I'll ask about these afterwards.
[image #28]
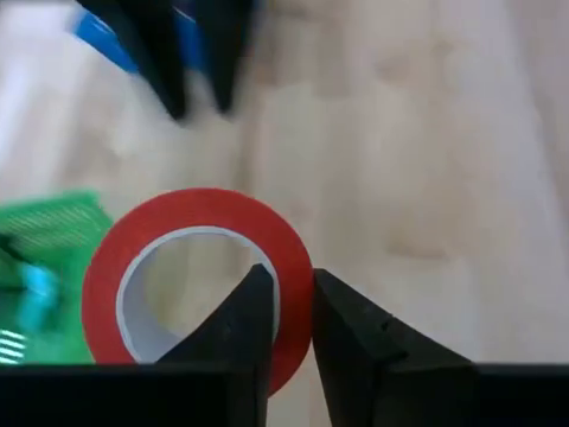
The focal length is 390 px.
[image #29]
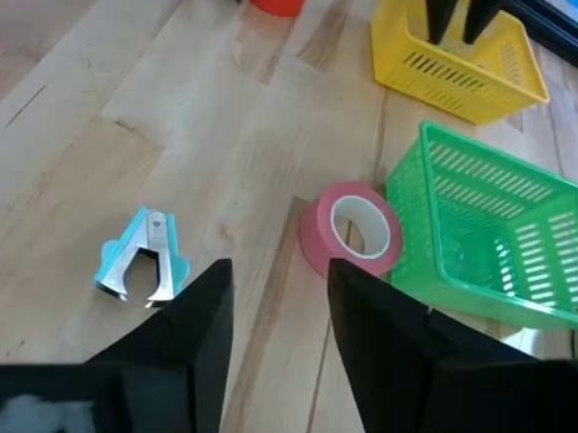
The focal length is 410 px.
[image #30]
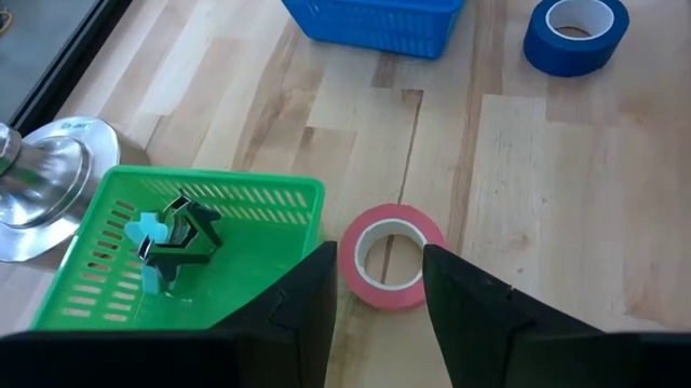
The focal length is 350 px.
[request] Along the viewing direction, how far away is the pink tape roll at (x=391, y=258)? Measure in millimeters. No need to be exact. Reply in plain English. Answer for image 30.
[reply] About 224 millimetres from the camera.
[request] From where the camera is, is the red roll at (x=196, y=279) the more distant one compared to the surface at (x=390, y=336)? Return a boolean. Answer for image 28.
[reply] true
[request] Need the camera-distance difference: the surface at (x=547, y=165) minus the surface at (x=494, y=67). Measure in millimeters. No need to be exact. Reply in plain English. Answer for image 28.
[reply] Something like -35 millimetres.
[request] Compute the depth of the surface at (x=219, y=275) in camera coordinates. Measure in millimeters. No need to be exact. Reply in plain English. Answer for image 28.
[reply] 248 millimetres.
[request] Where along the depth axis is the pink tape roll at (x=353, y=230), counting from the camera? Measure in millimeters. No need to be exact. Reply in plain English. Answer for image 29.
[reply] I'd say 282 millimetres.
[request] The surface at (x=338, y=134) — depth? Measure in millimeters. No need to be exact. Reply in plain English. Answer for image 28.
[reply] Its depth is about 272 millimetres.
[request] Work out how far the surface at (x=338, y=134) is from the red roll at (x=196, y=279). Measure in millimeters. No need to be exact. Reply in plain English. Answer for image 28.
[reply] roughly 139 millimetres
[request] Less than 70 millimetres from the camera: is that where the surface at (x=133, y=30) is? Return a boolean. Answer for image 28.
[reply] false
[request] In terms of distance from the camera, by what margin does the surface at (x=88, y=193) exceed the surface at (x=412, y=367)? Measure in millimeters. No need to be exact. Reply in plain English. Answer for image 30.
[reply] Just about 58 millimetres.
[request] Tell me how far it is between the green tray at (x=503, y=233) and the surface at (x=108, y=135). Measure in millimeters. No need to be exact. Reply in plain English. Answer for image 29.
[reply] I'd say 312 millimetres.
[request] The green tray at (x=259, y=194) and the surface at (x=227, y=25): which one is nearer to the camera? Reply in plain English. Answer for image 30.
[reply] The green tray at (x=259, y=194) is nearer.
